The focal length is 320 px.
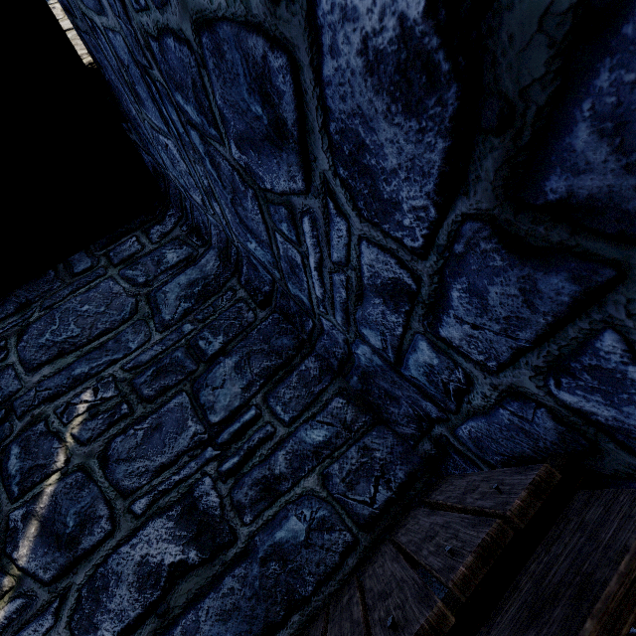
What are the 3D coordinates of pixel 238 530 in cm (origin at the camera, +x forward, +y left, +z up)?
(254, 64, -169)

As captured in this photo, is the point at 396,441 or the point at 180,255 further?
the point at 180,255

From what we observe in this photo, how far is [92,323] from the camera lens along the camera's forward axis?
3617mm

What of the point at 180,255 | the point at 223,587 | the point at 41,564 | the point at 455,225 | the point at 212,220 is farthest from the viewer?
the point at 180,255

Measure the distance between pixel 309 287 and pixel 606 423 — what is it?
1.80 meters

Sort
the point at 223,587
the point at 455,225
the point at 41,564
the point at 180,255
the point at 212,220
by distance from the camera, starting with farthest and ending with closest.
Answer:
1. the point at 180,255
2. the point at 212,220
3. the point at 41,564
4. the point at 223,587
5. the point at 455,225

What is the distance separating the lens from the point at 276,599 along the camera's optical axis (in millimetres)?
2311

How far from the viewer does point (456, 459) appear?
7.52 ft

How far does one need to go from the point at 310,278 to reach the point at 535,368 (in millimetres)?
1491

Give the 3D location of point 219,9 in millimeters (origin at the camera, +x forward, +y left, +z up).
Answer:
(1169, 363, 1134)

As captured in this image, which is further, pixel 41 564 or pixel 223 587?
pixel 41 564

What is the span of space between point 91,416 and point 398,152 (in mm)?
3554

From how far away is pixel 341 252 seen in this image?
5.39 feet

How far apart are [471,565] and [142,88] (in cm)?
351

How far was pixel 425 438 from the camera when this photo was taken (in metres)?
2.44

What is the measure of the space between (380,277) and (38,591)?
3492mm

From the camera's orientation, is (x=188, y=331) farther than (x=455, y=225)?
Yes

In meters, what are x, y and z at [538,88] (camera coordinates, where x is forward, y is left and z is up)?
(0.60, -0.41, 0.43)

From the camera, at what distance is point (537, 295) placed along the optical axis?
2.92 ft

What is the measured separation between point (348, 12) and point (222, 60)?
83 cm

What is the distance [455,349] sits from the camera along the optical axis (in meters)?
1.38

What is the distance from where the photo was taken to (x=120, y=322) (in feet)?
11.8

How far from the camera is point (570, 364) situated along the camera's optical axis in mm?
950
